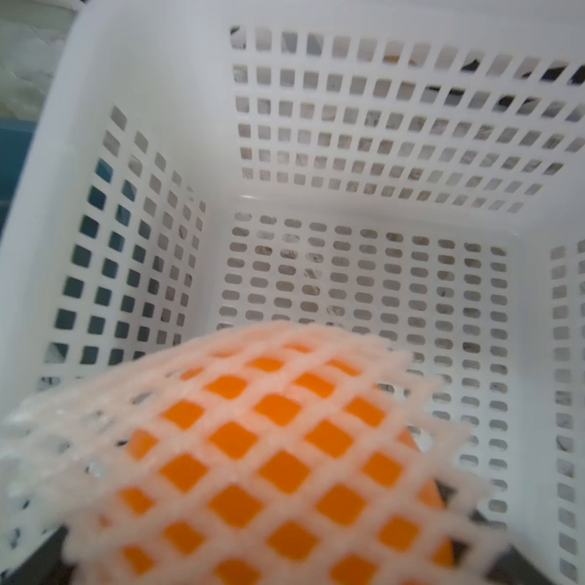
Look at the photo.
gripper-frame in-plane fingertip move to the white basket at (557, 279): 15 centimeters to the right, 1 centimeter up
